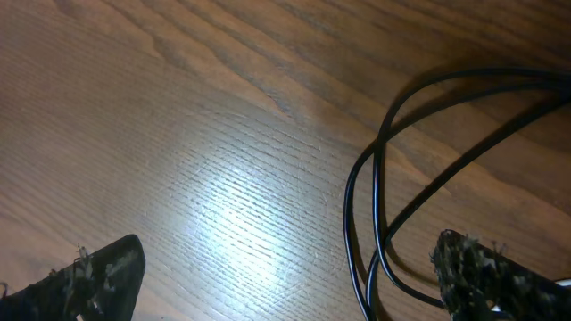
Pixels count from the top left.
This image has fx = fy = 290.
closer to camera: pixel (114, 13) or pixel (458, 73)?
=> Pixel (458, 73)
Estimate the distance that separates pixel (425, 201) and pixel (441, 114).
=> Approx. 52 mm
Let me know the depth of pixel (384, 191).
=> Approx. 178 mm
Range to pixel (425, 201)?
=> Approx. 174 mm
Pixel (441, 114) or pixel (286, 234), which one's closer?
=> Pixel (441, 114)
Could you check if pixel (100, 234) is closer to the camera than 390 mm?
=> Yes
